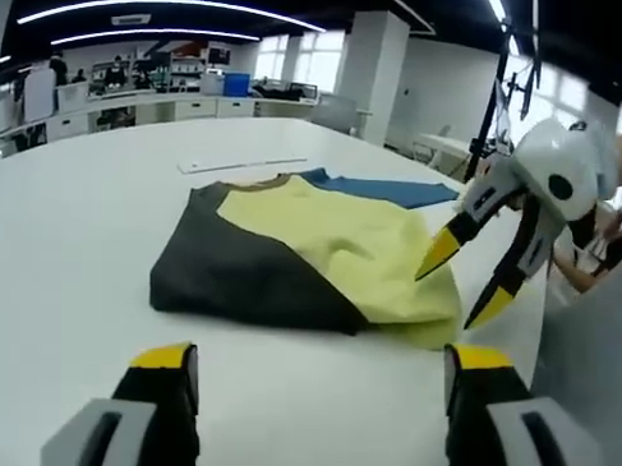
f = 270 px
1. Find the depth of pixel 371,90. Round it.
Close to 385cm.
2. Is pixel 318,230 further away from the camera than pixel 346,14? Write 1 for yes and 0 for no.
0
3. Give the depth of pixel 257,213 relative to the camera. Round it.
Roughly 33cm from the viewpoint.
4. Distance of pixel 245,51 from the lens? Round it.
The camera is 622cm from pixel 245,51.
5. Give me the range from the camera to pixel 450,278. Round it.
Looks like 22cm.
6. Tell me how far into the scene pixel 238,184 sits, measured from the camera. Round it.
41cm or so.
